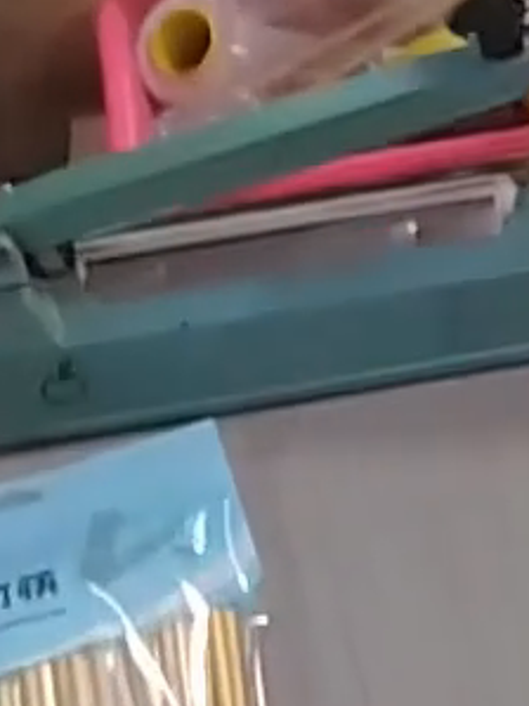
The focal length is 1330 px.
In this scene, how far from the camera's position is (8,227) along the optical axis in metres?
0.616

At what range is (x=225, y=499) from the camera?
0.619 metres

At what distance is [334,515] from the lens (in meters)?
0.617

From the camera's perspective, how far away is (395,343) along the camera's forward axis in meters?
0.662

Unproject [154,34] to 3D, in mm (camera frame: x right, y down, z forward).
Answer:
(-68, -197, 813)

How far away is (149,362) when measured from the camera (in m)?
0.641

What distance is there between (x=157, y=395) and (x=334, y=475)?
0.095m

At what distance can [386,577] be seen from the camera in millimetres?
596

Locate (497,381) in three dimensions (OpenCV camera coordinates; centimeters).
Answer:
(11.6, 1.4, 66.6)

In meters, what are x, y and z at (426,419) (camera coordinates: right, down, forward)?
(0.079, 0.032, 0.654)

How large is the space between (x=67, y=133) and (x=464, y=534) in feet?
1.536

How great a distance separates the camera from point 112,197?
63.2 centimetres

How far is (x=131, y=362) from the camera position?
64.3cm

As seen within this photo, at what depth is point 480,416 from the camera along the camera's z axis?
65.4cm
